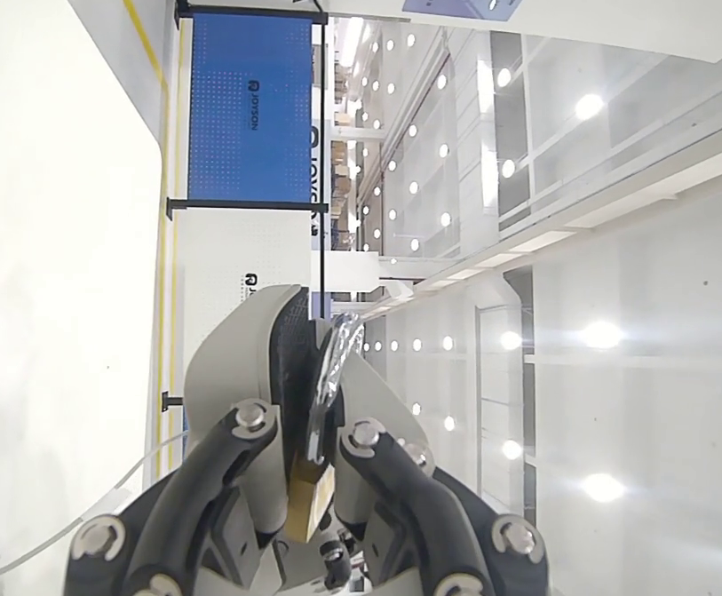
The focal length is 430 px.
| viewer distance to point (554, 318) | 275.1 in |
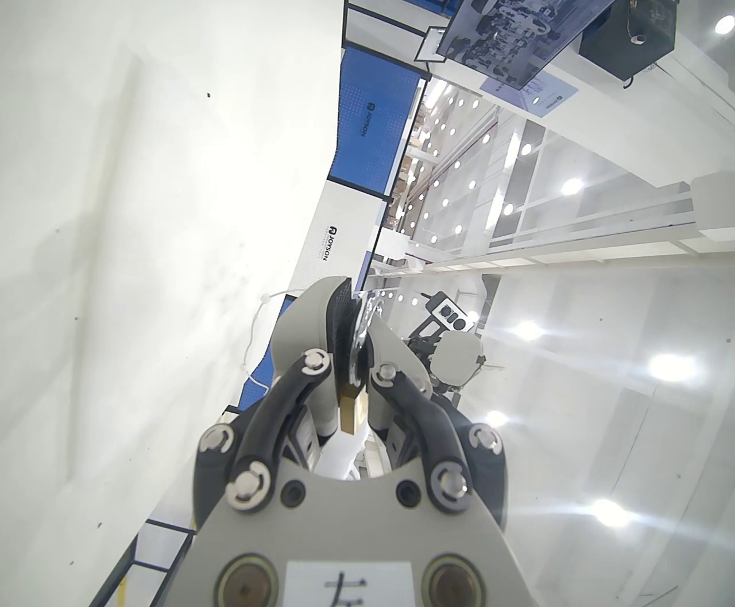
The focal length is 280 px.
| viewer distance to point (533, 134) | 250.8 in |
